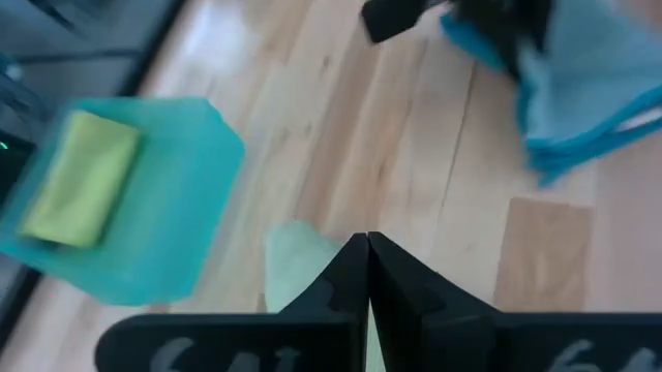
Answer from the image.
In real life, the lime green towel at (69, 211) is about 0.15 metres long.
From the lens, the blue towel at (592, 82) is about 0.22 metres away.
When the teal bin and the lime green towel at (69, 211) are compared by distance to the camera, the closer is the teal bin.
